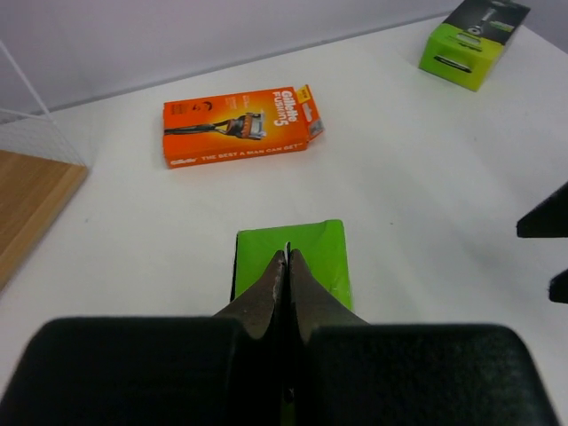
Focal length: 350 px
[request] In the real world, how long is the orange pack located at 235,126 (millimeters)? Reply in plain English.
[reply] From one end to the other, the orange pack located at 235,126 is roughly 196 mm.
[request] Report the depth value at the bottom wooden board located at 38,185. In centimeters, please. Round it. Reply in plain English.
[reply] Relative to the camera, the bottom wooden board located at 38,185 sits at a depth of 39 cm.
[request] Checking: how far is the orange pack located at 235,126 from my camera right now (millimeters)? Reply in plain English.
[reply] In this image, the depth of the orange pack located at 235,126 is roughly 435 mm.
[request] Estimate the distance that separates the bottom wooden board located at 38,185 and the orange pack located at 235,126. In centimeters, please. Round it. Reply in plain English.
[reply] The real-world distance between the bottom wooden board located at 38,185 and the orange pack located at 235,126 is approximately 24 cm.
